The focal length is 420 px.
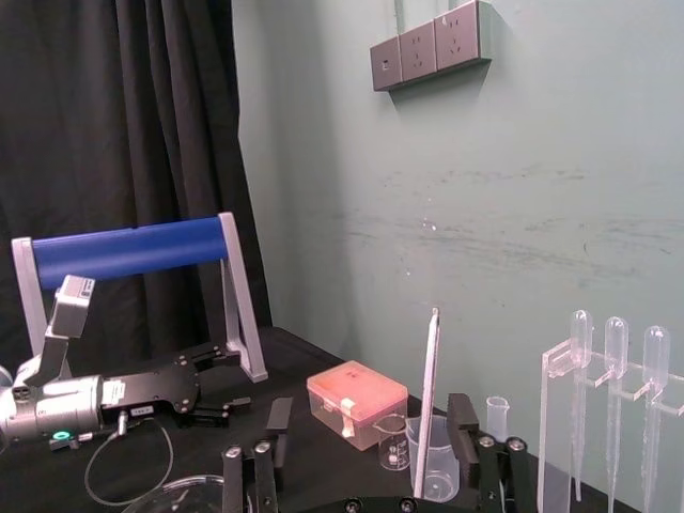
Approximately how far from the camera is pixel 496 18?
67.4cm

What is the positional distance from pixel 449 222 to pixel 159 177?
0.752 metres

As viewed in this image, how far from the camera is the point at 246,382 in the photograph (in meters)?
0.702

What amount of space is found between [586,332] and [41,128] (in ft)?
4.321

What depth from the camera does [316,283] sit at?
1.315m

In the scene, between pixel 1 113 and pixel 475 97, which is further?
pixel 1 113

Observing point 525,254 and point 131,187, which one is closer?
point 525,254

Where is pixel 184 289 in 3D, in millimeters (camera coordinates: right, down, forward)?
(-445, 71, 1156)

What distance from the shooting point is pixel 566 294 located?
674 millimetres

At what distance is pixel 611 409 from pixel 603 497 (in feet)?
0.584

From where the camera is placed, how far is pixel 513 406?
80.4 centimetres

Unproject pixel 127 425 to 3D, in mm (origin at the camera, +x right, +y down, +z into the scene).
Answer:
(-230, 172, 440)

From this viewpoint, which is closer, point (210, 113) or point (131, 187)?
point (210, 113)

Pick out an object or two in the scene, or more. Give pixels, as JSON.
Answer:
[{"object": "rod", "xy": [428, 406]}]

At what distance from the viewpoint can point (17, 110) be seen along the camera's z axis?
3.509 ft

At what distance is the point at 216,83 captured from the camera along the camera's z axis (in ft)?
3.181

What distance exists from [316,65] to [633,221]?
0.827 metres

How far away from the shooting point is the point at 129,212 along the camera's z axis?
44.98 inches
